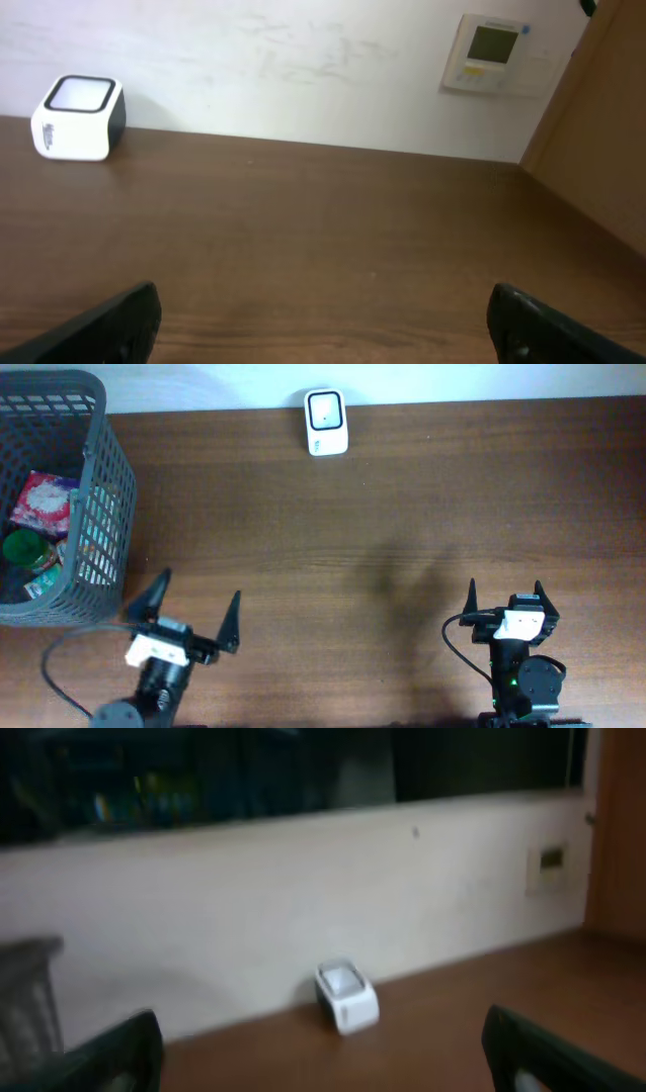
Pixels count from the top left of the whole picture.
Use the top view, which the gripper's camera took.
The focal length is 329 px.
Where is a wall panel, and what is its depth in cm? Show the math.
Location: (493, 53)
Edges: (490, 60), (495, 29)
Span in the image = √((495 − 490)² + (60 − 29)²) = 31 px
Physical span ≈ 5.6 cm
Depth = focal length × physical span ÷ span in the image = 329 × 5.6 ÷ 31 = 59.4 cm
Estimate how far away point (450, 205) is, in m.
0.522
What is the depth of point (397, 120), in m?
0.661
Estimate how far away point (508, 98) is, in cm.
67.7
